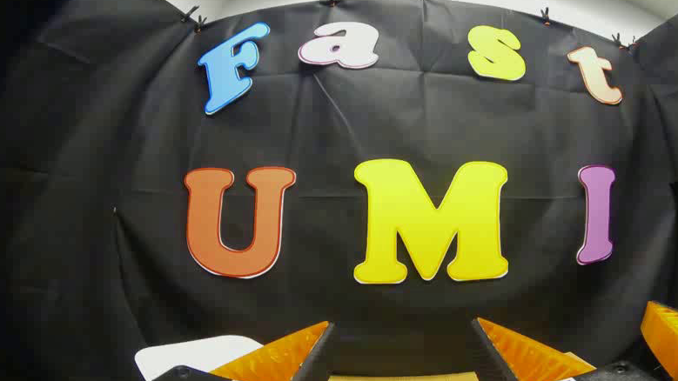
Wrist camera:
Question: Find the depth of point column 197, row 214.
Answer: 65.9 centimeters

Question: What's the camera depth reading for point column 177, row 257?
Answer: 64.1 centimeters

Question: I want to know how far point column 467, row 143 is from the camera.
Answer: 58.1 centimeters

